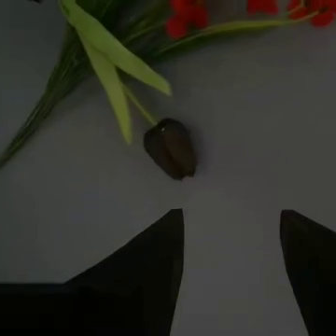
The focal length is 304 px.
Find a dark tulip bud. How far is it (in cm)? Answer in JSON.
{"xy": [171, 147], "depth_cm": 21.7}
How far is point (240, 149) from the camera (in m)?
0.23
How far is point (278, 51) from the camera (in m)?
0.22
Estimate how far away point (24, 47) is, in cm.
26.4
